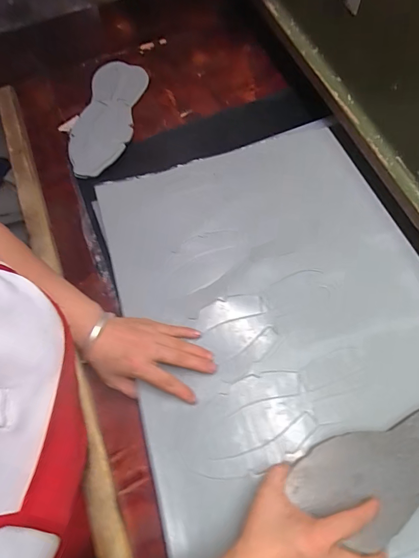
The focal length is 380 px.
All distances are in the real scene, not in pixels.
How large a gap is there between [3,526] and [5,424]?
0.200ft

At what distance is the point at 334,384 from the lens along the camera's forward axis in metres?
0.460

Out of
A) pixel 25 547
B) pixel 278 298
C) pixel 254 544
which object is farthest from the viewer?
pixel 278 298

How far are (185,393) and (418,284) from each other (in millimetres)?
334

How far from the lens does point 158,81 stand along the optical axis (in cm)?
72.9

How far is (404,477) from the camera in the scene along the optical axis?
15.59 inches

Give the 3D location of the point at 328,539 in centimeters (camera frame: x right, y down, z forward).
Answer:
(10.5, 23.1, 34.0)

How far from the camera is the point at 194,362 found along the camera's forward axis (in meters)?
0.463

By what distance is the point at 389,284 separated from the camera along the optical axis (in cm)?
51.3

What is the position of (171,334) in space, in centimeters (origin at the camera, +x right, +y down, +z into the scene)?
(-4.8, 6.9, 47.9)

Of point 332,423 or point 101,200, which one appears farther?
point 101,200

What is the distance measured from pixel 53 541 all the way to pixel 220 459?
0.676 ft

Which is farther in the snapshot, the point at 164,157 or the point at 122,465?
the point at 164,157

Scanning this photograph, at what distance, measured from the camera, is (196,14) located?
785 millimetres

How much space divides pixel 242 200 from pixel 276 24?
337 mm

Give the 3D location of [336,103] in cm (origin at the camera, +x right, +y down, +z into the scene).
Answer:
(19.4, -26.8, 58.6)

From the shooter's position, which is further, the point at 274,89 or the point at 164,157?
the point at 274,89

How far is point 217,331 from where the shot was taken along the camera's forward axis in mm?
495

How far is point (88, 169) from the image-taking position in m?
0.632

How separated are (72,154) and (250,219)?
33.0 centimetres

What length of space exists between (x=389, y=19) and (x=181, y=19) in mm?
478

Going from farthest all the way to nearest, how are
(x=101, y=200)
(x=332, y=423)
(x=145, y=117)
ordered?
(x=145, y=117), (x=101, y=200), (x=332, y=423)

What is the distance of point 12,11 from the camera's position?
3.648ft
